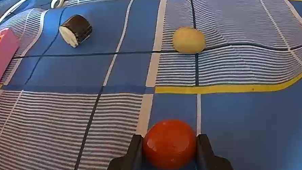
How wide must the gripper open to fit around the pale yellow round fruit located at [189, 40]? A rough figure will do. Answer: Approx. 3 centimeters.
What's the distance between the pale yellow round fruit located at [189, 40] and the red tomato located at [169, 144]? A rough figure will do. Answer: Approx. 10 centimeters.
Estimate how far from the lens the pale yellow round fruit located at [189, 40] is. A rough figure will do. Answer: Approx. 18 centimeters.
From this vantage point, how far off is the red tomato located at [169, 144]? A rough figure will do. Answer: Approx. 11 centimeters.
